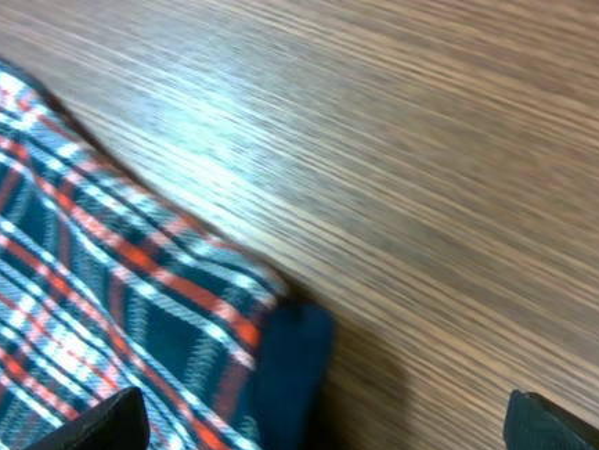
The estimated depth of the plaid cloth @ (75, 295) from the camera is 6.5 inches.
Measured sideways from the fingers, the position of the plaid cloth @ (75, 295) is 3.9 inches left.
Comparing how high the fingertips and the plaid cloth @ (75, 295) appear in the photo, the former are lower.
